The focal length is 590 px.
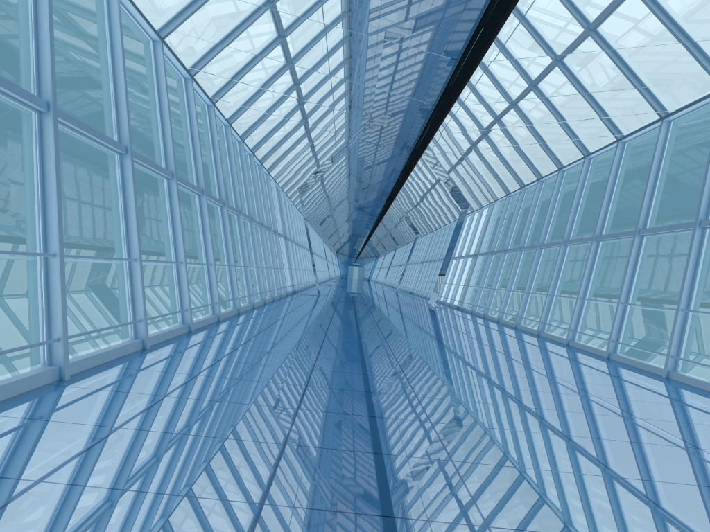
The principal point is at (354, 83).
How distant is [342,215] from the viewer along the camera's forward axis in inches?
1242

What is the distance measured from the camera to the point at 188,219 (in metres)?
23.3

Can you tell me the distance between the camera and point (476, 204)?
25401 millimetres

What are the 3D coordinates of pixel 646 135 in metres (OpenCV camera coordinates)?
(18.17, 3.25, 36.58)

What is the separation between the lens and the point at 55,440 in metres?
3.23

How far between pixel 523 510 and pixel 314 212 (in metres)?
32.6

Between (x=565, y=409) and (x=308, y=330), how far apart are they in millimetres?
5782

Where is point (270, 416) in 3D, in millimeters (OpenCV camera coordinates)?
(-598, 2368, 4165)

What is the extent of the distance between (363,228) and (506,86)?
28632 mm

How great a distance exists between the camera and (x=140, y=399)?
4.31 metres

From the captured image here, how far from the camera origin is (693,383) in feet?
25.6

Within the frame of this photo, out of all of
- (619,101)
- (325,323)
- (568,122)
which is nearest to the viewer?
(619,101)

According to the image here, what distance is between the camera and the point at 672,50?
7.42 metres

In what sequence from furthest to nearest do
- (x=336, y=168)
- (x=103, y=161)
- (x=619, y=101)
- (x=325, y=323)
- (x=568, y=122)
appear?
(x=103, y=161)
(x=336, y=168)
(x=325, y=323)
(x=568, y=122)
(x=619, y=101)

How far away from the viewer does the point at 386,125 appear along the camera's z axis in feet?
35.8

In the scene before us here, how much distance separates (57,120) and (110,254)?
23.5 metres

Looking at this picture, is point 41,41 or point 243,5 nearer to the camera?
point 41,41

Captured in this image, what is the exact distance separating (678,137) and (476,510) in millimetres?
39520

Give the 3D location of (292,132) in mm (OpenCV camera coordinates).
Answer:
(-1495, 1192, 14144)

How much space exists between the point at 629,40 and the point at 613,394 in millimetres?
3981

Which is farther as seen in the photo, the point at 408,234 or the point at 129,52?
the point at 408,234

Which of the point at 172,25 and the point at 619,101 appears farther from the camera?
the point at 619,101

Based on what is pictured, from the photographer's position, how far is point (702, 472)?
3.78 meters
